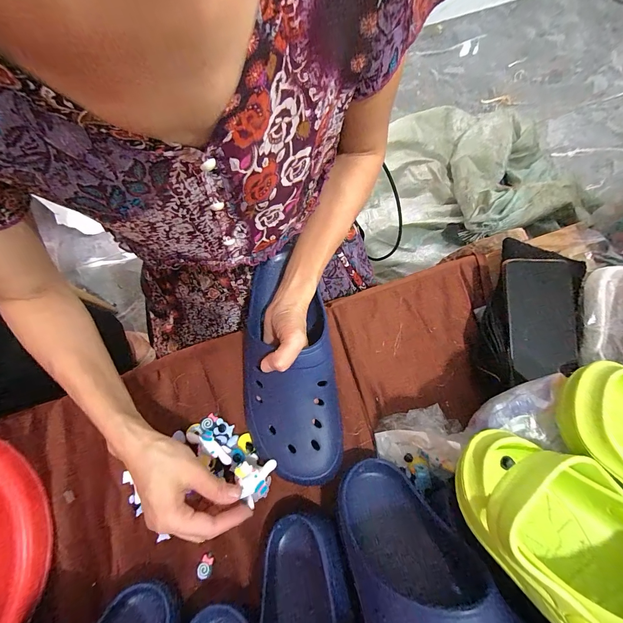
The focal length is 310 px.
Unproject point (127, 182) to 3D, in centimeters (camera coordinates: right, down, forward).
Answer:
(-14.2, -10.0, 24.0)

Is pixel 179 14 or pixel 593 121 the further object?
pixel 593 121

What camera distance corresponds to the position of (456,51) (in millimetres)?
1472

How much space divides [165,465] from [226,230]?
237 millimetres

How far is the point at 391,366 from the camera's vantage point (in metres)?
0.421

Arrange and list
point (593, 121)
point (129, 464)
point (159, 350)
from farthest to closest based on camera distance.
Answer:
point (593, 121) > point (159, 350) > point (129, 464)

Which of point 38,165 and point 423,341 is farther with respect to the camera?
point 423,341

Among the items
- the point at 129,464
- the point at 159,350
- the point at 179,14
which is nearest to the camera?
the point at 179,14

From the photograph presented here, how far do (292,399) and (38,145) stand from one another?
299 mm

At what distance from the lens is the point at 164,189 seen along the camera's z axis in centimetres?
25.2

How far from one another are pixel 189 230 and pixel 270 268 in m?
0.140

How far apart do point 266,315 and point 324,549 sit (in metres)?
0.252

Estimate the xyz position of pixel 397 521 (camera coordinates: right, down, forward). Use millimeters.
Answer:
(91, 220, 325)

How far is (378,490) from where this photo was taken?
34.3 cm

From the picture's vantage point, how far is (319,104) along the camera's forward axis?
22.8cm

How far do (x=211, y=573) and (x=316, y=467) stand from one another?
188 millimetres

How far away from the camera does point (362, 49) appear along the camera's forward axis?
22.7 cm

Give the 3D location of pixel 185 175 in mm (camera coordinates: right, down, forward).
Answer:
(-101, -109, 248)

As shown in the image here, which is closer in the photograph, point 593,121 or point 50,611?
point 50,611

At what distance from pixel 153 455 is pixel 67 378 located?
12.3 centimetres

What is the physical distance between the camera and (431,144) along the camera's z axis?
3.257 feet

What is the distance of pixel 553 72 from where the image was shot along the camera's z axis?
1.470 meters

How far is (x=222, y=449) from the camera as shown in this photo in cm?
38.2
